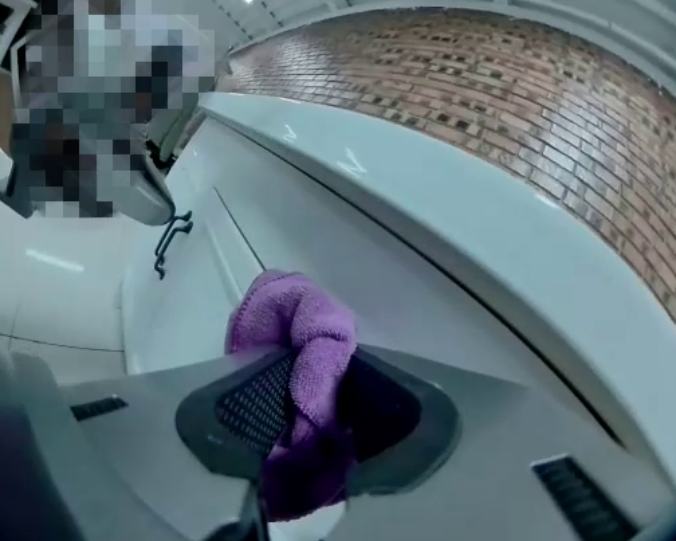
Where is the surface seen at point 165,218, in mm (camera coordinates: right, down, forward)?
(-151, -43, 138)

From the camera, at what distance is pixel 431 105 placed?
61.0cm

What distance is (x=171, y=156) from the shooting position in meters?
1.491

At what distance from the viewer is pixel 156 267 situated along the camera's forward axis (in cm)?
27.1

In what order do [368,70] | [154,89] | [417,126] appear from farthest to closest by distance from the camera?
1. [154,89]
2. [368,70]
3. [417,126]

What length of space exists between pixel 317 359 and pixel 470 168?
11.5cm

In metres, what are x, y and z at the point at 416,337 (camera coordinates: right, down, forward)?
(0.045, 0.039, 0.114)

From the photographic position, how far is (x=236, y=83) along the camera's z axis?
1614 mm

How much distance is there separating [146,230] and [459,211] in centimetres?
66.3

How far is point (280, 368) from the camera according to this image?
3.60 inches

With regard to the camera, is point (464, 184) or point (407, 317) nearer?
point (464, 184)

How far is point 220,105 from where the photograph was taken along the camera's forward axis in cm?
24.5

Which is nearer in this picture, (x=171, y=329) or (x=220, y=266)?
(x=220, y=266)

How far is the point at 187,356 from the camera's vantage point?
20.8 centimetres

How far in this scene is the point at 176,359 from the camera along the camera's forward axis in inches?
8.58

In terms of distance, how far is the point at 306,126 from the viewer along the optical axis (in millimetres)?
131

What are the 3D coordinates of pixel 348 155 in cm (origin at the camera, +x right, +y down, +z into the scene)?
(0.7, -6.9, 11.0)

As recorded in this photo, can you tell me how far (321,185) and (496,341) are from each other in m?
0.167

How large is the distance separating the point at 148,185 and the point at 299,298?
0.153m

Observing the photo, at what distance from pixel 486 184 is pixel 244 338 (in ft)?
0.505

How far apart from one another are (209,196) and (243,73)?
285.4cm

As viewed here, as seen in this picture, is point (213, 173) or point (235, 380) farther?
point (213, 173)

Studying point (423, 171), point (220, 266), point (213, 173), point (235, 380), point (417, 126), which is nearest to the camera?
point (235, 380)
